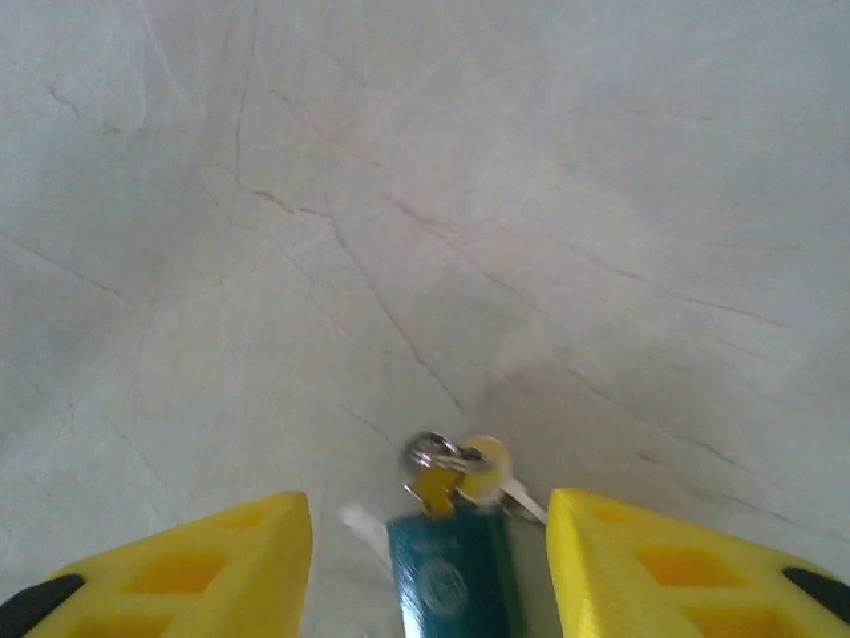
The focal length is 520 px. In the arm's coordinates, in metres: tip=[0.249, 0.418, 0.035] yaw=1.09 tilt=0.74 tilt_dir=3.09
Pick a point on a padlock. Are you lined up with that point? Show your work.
Padlock: pixel (452, 578)
Where the gripper would land if lowered vertically: (447, 508)
Error right in the picture ≈ 0.001 m
Error up in the picture ≈ -0.013 m
Picture right, in the arm's axes = (cos(yaw), sin(yaw)) = (cos(1.09), sin(1.09)) = (0.462, 0.887)
Picture up, in the arm's axes = (-sin(yaw), cos(yaw)) = (-0.887, 0.462)
Move = error right × picture right + error up × picture up = 0.001 × (0.462, 0.887) + (-0.013) × (-0.887, 0.462) = (0.012, -0.005) m
New position = tip + move = (0.249, 0.418) + (0.012, -0.005) = (0.261, 0.413) m
Distance to move = √(0.012² + (-0.005)²) = 0.013 m
Lined up (within 0.02 m)? 0.013 < 0.02, so yes
